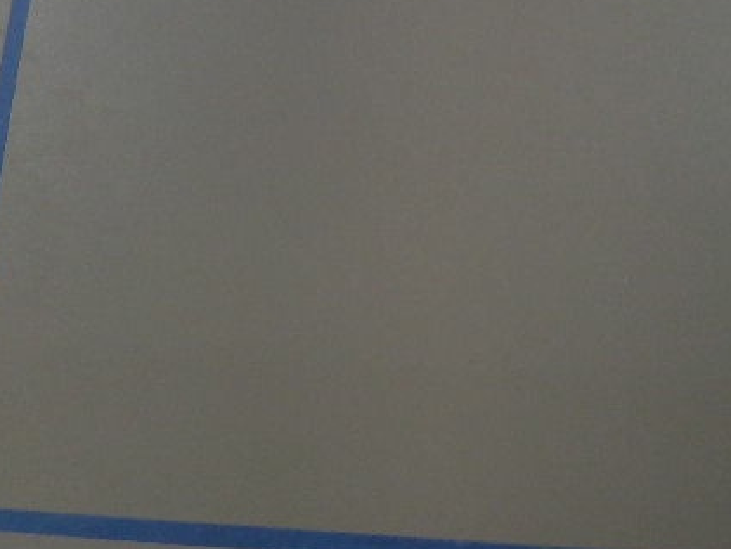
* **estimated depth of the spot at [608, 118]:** 374 millimetres
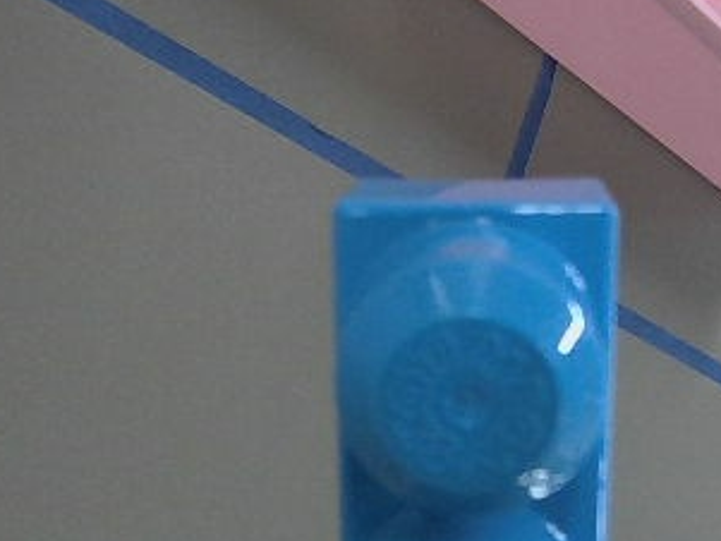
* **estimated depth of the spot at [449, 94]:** 445 millimetres
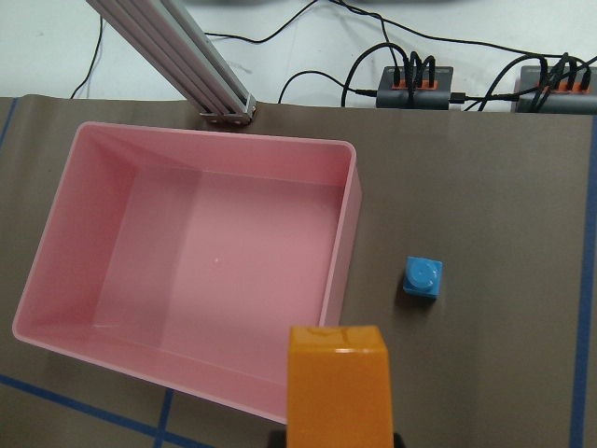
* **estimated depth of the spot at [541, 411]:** 376 millimetres
